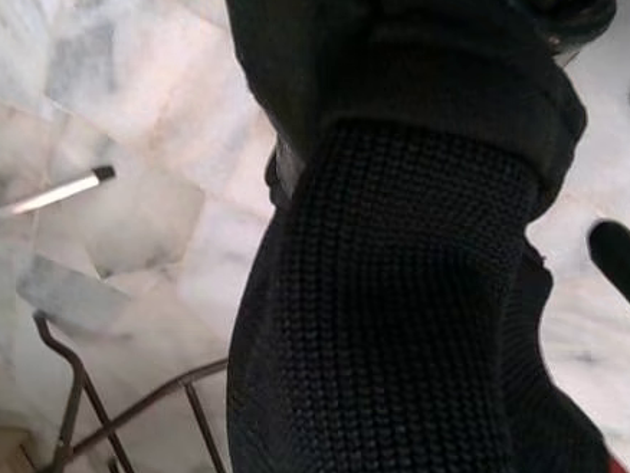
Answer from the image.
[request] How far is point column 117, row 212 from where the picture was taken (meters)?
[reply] 1.037 m.
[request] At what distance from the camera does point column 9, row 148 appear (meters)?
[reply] 1.045 m.
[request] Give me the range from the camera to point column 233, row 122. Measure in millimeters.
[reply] 907 mm.
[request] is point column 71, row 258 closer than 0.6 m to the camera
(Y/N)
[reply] N.
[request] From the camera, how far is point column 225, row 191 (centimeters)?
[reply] 96.4 cm.
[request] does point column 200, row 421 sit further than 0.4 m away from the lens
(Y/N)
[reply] Y.
